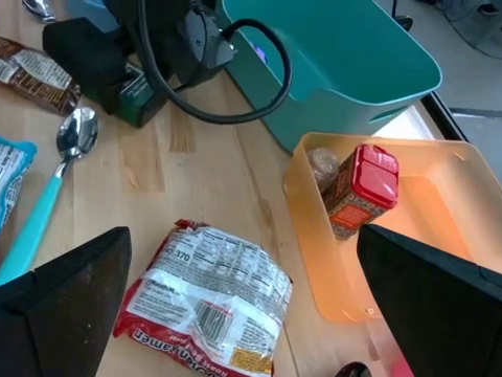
What translation, sideways and vertical only, points the jaws at the tin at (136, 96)? Use a full sentence. The lateral and vertical move bringing the gripper in line with the tin is 0.103 metres left and 0.016 metres up.
What is the current distance between the fingertips and the red-and-white snack bag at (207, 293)? Use a full sentence. The straight-line distance between the gripper tips and the red-and-white snack bag is 0.173 metres.
In this image, how far are the gripper's fingertips from the red-capped jar? Use a full sentence. The distance from the fingertips to the red-capped jar is 0.234 metres.
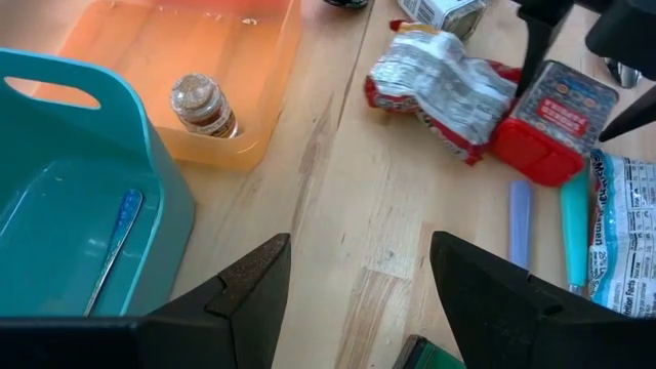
What translation, sideways and vertical only, points the jaws at the small jar at (200, 103)? Use a full sentence. The lateral and vertical move bringing the gripper in line with the small jar at (200, 103) is 0.107 metres left and 0.030 metres up.
What is the current distance between the fingertips and the crumpled packet at (441, 87)? Use a full sentence. The straight-line distance between the gripper tips and the crumpled packet at (441, 87) is 0.208 metres.
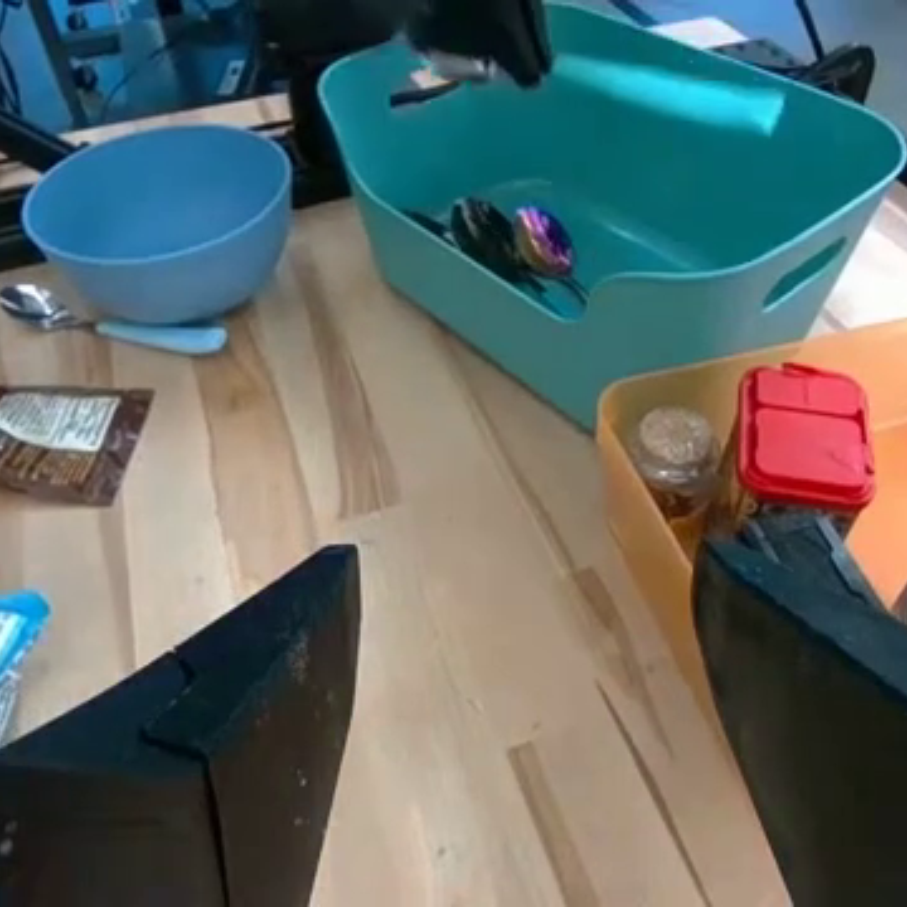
What is the current distance between the fingertips and the brown-lidded jar? Use a full sentence. The straight-line distance between the gripper tips and the brown-lidded jar is 0.235 metres.
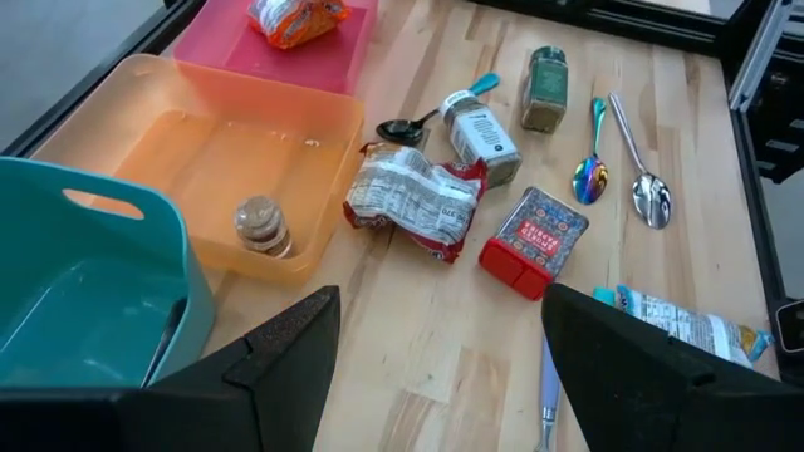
What is the current distance between the fingertips and the small jar at (260, 226)? Use a full sentence. The straight-line distance between the gripper tips and the small jar at (260, 226) is 0.261 metres.
